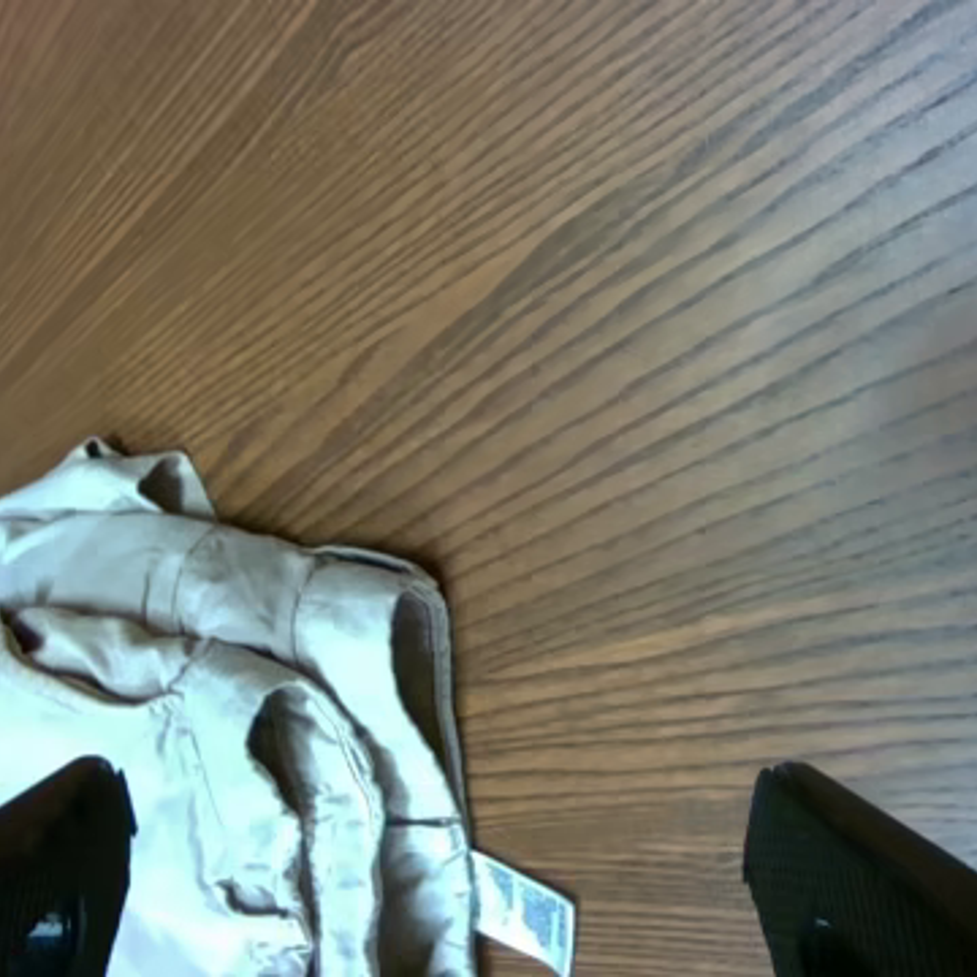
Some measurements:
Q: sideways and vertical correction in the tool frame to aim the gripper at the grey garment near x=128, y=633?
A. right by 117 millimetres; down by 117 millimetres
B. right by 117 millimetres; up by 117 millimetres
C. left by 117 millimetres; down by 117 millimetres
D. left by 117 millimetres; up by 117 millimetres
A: C
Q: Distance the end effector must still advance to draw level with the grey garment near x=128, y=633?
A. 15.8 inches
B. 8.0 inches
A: B
